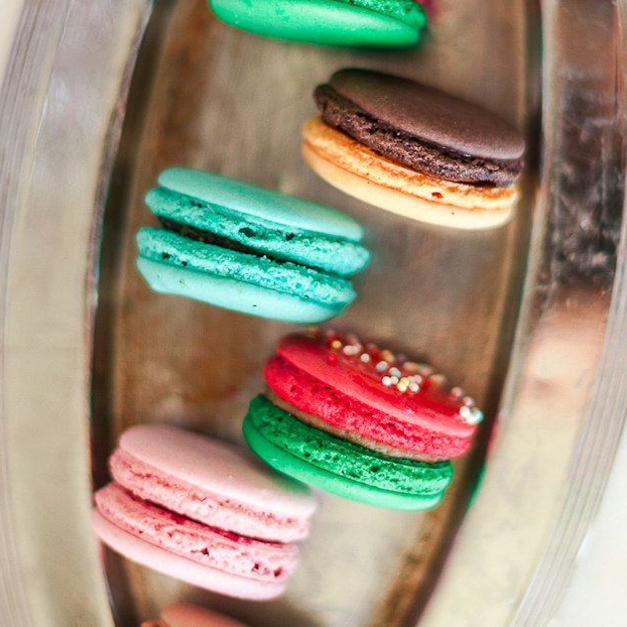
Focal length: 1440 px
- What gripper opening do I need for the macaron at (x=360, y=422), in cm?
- Probably around 4.3 cm.
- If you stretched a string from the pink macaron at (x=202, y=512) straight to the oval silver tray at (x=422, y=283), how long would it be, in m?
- I get 0.065 m.
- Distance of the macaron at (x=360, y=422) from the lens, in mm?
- 286 mm from the camera.
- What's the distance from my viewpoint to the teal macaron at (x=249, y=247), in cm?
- Estimated at 28.5 cm.
